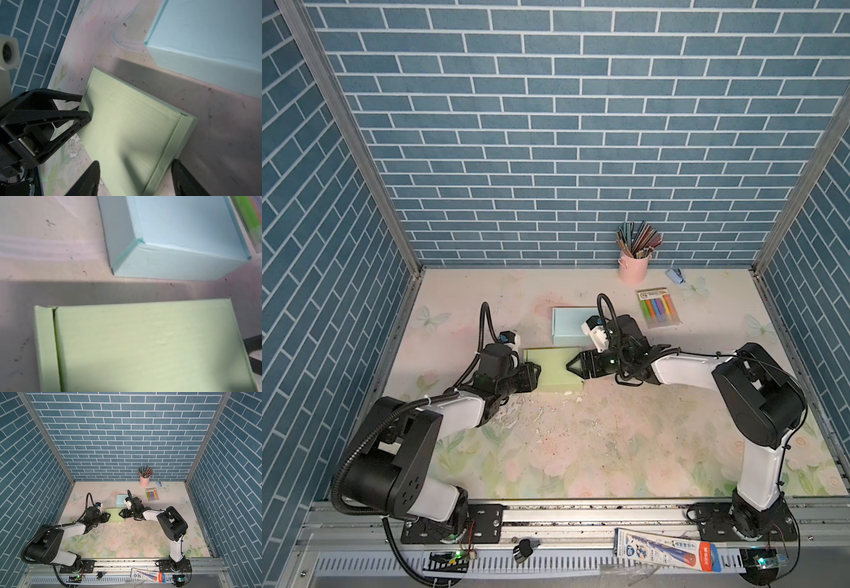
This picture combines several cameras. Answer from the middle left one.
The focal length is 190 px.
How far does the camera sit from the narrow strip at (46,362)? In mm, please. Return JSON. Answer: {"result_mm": 79}
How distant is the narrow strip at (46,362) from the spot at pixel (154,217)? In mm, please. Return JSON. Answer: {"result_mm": 136}
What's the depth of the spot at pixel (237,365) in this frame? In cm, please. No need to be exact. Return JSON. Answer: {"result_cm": 16}
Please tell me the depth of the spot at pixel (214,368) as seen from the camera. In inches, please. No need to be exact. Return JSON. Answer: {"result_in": 6}
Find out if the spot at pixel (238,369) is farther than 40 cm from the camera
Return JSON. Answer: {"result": false}
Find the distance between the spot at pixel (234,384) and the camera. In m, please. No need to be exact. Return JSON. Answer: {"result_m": 0.15}
